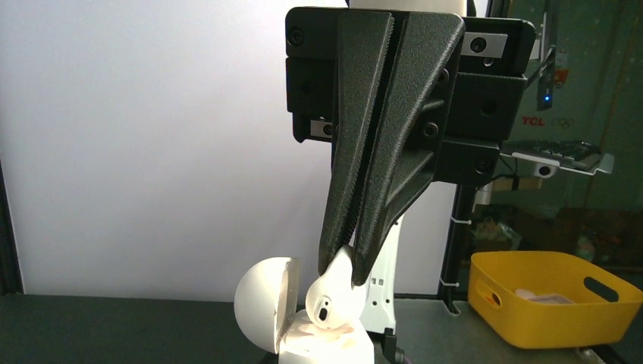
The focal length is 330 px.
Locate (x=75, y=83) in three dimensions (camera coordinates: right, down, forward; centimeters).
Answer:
(-49.6, -20.3, 65.0)

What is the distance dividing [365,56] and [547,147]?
28.09 inches

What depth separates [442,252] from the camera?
2.590 feet

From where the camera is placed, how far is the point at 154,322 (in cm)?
66.1

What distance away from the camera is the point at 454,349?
2.089 feet

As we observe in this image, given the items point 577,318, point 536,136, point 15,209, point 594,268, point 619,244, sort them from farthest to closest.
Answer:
point 619,244
point 536,136
point 594,268
point 15,209
point 577,318

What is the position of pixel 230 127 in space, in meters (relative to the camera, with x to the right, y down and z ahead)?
(-0.196, -0.121, 0.691)

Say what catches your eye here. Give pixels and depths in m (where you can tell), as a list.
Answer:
- white charging case [261,299]
- yellow bin [546,296]
- white earbud [337,299]: 0.082 m

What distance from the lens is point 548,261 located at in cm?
82.4

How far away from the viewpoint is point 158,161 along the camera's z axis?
698 mm

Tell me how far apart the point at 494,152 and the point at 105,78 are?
29.55 inches

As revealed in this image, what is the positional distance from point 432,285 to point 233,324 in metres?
0.473

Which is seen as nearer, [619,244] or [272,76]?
[272,76]

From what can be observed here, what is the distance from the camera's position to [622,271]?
288.2 cm

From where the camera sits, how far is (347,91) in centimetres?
10.6

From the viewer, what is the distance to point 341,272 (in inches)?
3.40

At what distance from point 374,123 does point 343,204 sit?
0.121 feet

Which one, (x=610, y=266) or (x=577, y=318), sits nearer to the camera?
(x=577, y=318)
